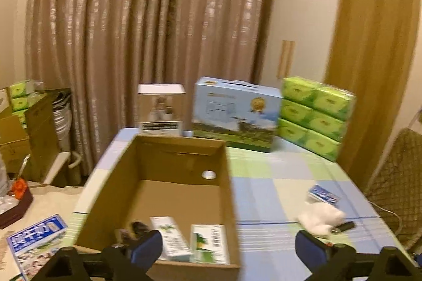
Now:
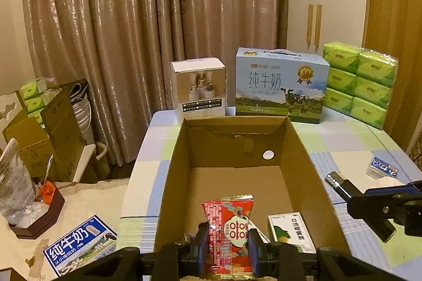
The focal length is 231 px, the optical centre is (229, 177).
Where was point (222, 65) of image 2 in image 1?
[183, 91]
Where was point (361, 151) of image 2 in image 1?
[305, 180]
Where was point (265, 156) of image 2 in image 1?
[205, 176]
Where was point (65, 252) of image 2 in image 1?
[25, 242]
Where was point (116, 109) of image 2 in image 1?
[93, 122]
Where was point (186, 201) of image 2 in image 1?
[128, 205]
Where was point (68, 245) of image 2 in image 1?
[29, 236]
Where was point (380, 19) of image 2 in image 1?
[344, 56]
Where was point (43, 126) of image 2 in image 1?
[24, 126]
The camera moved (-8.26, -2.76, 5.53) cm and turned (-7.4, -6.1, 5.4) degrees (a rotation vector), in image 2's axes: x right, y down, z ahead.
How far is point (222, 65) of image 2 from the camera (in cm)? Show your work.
Same point in image 1: (183, 91)
Lens distortion: too large to triangulate
Depth ≈ 55.7 cm
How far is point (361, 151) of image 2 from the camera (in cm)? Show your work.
Same point in image 1: (305, 180)
Lens distortion: too large to triangulate
Depth ≈ 58.5 cm
